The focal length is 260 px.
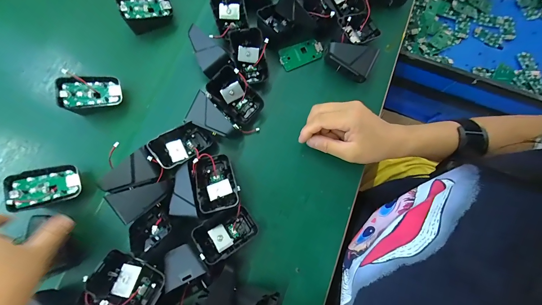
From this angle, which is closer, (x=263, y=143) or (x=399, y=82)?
(x=263, y=143)

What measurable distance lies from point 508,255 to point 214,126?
279 millimetres

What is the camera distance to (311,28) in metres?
0.36

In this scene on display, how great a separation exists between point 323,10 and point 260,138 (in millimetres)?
202

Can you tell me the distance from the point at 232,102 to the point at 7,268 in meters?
0.26

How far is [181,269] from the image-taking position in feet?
0.82

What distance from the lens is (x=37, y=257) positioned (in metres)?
0.23

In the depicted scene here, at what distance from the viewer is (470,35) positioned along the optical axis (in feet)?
1.99

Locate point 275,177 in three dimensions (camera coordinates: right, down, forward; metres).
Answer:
(0.006, 0.035, 0.349)

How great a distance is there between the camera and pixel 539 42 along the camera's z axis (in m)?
0.60

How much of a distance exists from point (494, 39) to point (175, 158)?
75.4cm

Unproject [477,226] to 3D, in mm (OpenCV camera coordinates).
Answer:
(149, 53, 185)

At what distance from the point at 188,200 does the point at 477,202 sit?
26.5 cm

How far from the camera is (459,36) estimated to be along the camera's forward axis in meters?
0.60

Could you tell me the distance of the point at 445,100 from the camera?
583mm

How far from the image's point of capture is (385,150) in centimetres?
31.0

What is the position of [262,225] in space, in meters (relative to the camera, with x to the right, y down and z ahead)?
(-0.011, 0.092, 0.324)

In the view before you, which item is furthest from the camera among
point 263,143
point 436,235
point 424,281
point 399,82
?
point 399,82

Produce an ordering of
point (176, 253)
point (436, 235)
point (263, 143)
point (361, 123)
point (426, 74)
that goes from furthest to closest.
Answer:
point (426, 74), point (263, 143), point (361, 123), point (176, 253), point (436, 235)

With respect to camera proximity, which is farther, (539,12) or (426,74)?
(539,12)

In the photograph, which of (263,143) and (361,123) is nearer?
(361,123)

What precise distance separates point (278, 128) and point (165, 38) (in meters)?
0.22

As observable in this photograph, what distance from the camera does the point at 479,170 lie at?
224 millimetres
